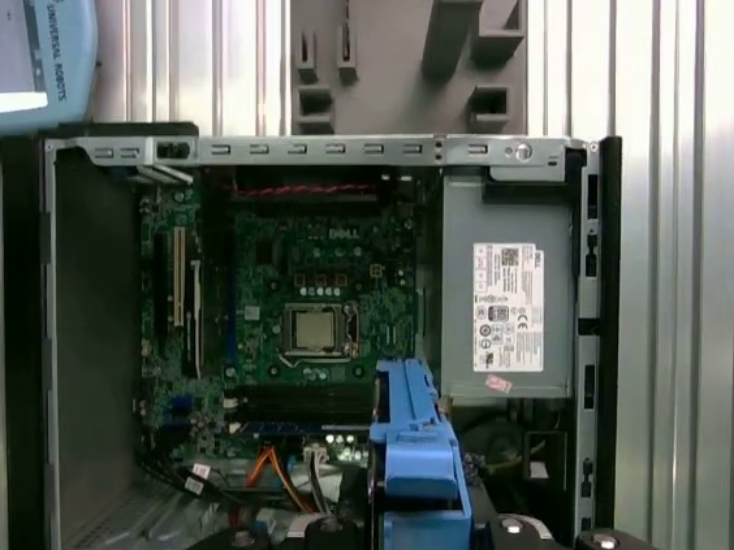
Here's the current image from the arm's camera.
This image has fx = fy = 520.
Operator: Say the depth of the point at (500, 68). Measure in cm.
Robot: 45.7
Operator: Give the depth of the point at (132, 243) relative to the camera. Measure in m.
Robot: 0.449
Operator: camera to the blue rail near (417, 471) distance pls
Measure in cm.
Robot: 12.7
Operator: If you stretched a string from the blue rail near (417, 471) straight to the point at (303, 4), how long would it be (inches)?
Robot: 17.5
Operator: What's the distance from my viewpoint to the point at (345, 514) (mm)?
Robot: 124
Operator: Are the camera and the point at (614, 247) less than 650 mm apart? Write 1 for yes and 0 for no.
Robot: 1
